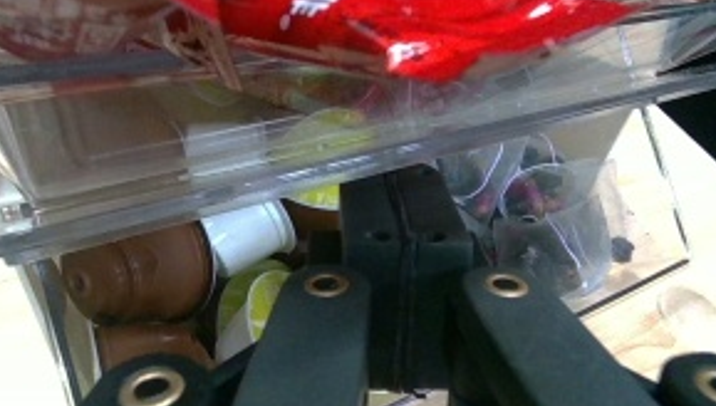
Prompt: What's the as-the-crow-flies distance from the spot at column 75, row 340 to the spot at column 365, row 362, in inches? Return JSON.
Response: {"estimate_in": 4.7}

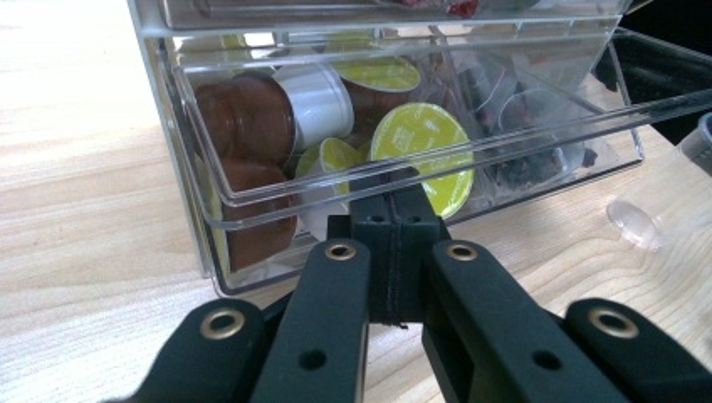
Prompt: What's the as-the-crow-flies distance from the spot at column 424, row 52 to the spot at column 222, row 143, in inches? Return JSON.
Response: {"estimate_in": 4.7}

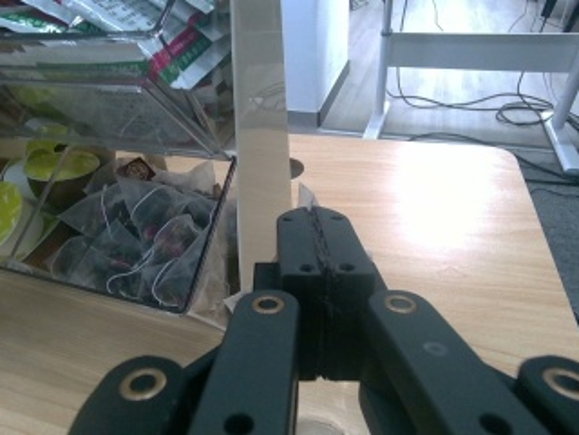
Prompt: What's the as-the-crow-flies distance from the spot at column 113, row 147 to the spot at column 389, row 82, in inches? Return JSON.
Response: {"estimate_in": 85.8}

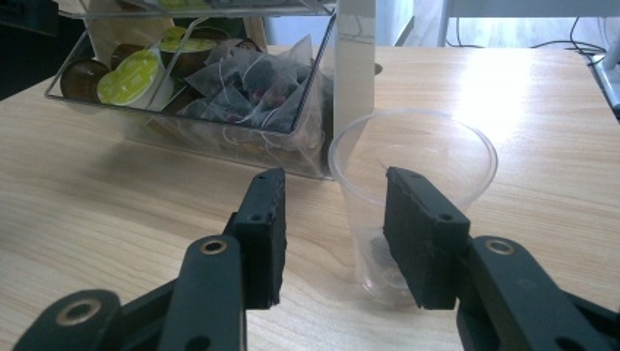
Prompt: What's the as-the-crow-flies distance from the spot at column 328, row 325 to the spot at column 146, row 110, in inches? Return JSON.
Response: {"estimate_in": 7.8}

